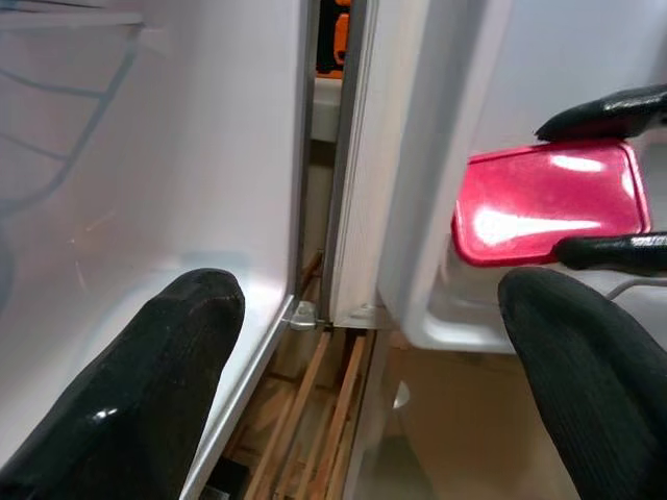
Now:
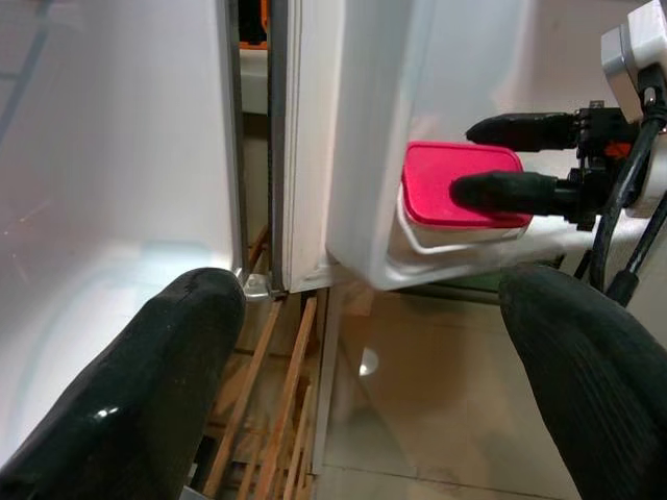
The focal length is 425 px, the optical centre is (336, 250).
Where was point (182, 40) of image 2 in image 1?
[257, 64]
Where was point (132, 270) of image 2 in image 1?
hidden
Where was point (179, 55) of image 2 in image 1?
[253, 79]
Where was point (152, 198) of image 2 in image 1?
[212, 215]
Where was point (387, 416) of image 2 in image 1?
[420, 456]
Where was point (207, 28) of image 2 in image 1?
[282, 54]
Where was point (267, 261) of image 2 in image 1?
[317, 290]
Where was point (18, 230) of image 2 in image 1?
[84, 239]
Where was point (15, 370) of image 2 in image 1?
[70, 375]
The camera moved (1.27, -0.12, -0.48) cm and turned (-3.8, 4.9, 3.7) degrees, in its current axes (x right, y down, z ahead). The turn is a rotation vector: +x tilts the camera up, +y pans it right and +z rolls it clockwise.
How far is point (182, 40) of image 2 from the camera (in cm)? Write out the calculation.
Match in image 1: (257, 64)
Lens distortion: small
Without the rotation = (257, 64) rotated by (3.8, -4.9, -3.7) degrees = (202, 32)
Parallax in x = 202 − 182 = 20 px
Pixels from centre = 202 − 336 = -134 px
Depth = (focal length × move right − pixels from centre × move ahead) / parallax = (425 × 1.27 − (-134) × (-0.48)) / 20 = (539.75 − 64.32) / 20 = 475.43 / 20 = 23.8 cm
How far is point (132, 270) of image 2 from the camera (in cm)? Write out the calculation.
Match in image 1: hidden, so can't triangulate
Estimated depth ≈ 30.8 cm
